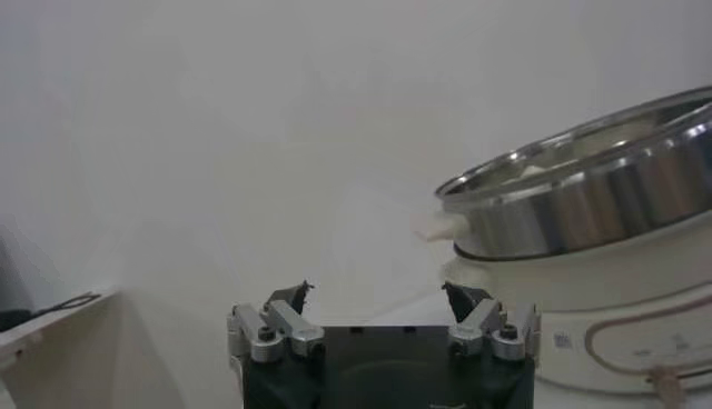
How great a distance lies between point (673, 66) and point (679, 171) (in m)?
0.63

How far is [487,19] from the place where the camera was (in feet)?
2.25

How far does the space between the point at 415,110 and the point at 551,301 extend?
47.2 cm

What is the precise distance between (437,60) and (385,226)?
0.33 meters

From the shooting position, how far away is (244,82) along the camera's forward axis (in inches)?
27.60

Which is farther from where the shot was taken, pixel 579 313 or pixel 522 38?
pixel 522 38

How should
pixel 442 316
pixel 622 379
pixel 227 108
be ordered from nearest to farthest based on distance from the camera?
pixel 622 379
pixel 442 316
pixel 227 108

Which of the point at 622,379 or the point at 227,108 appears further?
the point at 227,108

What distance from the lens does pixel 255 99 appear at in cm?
70.5

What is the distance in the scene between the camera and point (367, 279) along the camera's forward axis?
29.49 inches

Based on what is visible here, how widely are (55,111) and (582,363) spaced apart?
94.1cm

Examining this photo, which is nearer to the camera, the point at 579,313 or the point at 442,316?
the point at 579,313

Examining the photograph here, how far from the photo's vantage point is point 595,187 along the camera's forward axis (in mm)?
273

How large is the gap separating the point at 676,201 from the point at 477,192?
142mm

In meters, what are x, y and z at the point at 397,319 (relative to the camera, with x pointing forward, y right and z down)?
(0.682, 0.075, 0.212)

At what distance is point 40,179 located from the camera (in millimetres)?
729

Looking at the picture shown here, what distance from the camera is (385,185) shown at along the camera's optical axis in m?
0.72

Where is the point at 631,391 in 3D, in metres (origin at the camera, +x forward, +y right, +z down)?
(0.299, 0.226, 0.153)

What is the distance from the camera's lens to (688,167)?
25.9 centimetres

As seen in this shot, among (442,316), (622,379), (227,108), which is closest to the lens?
(622,379)

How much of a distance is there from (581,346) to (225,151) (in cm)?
64.9

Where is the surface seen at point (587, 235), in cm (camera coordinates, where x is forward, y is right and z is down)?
(28.4, 18.0, 2.3)

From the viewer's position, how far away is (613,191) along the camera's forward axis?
0.27 metres
